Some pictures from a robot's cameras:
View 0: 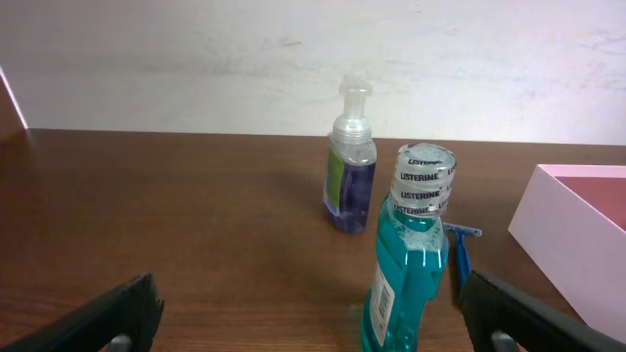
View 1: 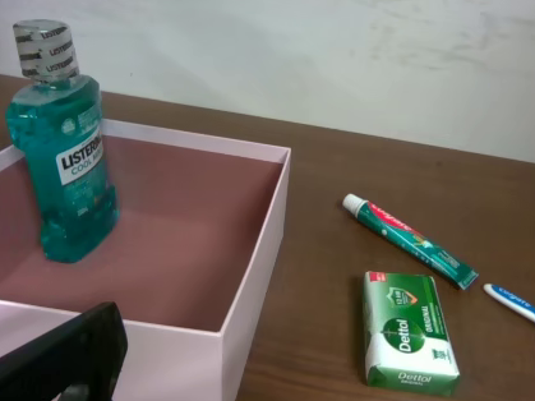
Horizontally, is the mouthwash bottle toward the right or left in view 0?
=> right
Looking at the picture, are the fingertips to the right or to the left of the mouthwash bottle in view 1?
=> right
